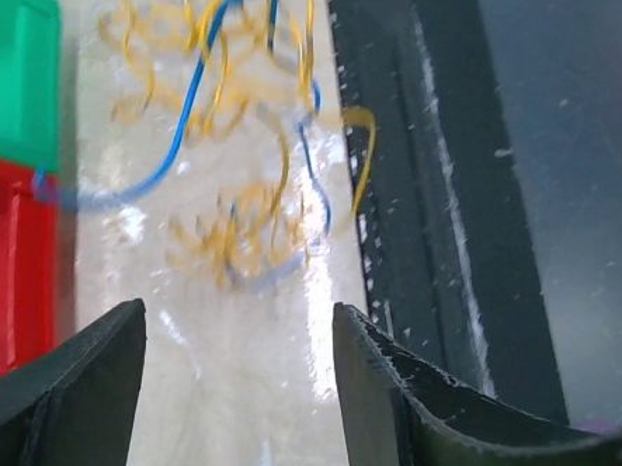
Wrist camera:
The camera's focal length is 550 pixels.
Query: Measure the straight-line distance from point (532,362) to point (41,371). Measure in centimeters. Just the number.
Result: 30.8
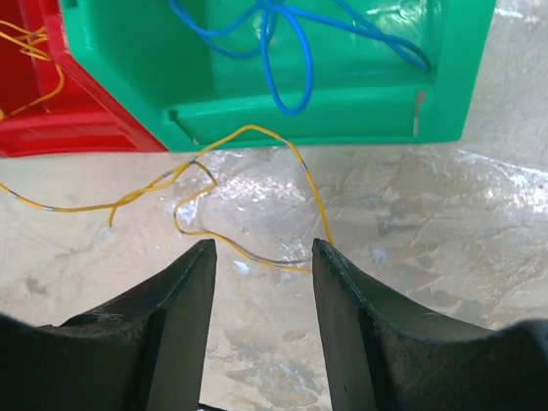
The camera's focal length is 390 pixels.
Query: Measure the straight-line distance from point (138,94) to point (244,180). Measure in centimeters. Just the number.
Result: 7.8
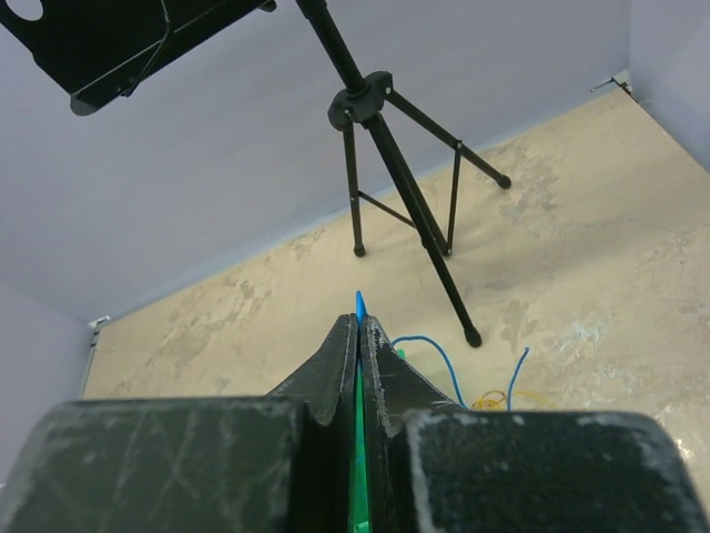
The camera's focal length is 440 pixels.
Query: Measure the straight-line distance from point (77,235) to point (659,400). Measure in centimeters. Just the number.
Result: 92.9
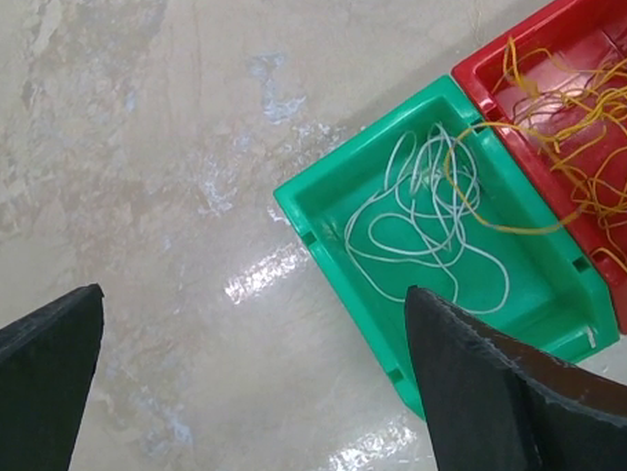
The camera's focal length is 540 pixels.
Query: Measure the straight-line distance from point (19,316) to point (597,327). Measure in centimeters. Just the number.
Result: 41.6
